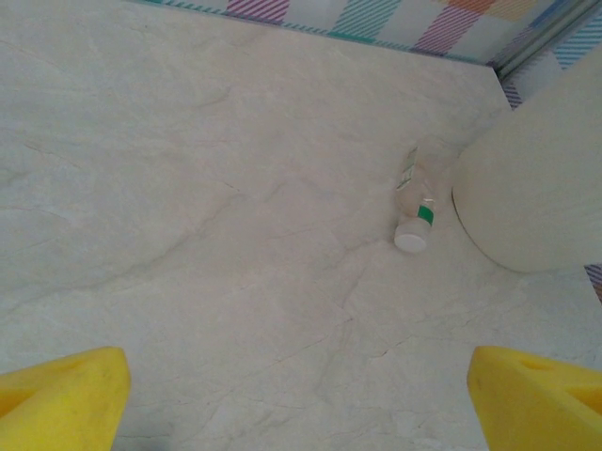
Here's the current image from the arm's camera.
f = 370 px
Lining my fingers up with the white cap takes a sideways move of 0.138 m right.
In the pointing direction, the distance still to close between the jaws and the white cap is 0.321 m.
